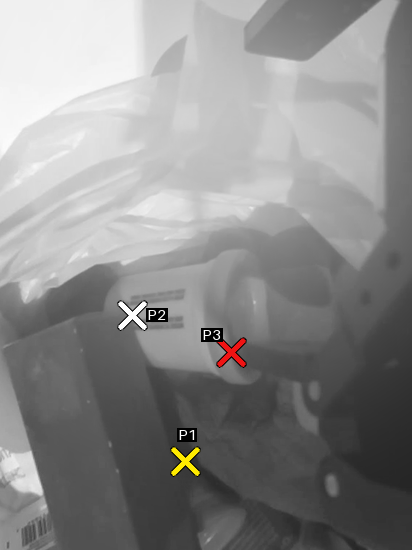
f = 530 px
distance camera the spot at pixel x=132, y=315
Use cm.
20
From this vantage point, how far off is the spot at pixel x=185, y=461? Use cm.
23
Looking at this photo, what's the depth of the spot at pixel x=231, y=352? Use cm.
19
